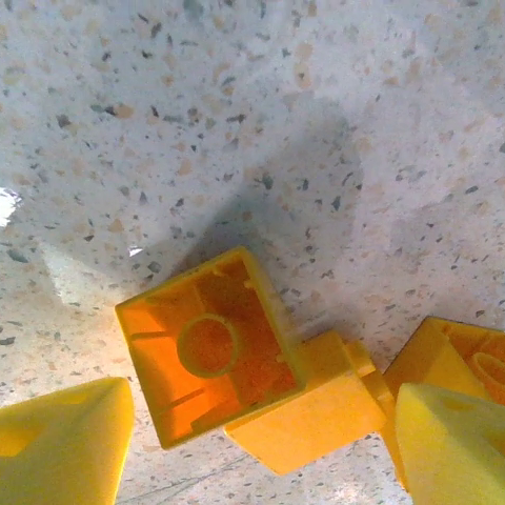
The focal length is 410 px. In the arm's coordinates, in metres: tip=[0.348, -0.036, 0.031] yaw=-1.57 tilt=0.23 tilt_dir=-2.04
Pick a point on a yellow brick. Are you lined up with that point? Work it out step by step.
Yellow brick: at (210, 352)
Spot straight below the gripper: (263, 401)
Offset right in the image ~ -0.010 m
Offset up in the image ~ 0.008 m
Image right, in the arm's axes = (cos(yaw), sin(yaw)) = (cos(-1.57), sin(-1.57)) = (0.001, -1.000)
Image up, in the arm's axes = (-sin(yaw), cos(yaw)) = (1.000, 0.001)
Move = offset right * image right + offset up * image up = -0.010 * (0.001, -1.000) + 0.008 * (1.000, 0.001) = (0.008, 0.010) m
Goal = tip + move = (0.348, -0.036) + (0.008, 0.010) = (0.356, -0.026) m
Distance to move = sqrt(0.008**2 + 0.010**2) = 0.013 m
Lined up (within 0.02 m)? 0.013 < 0.02, so yes
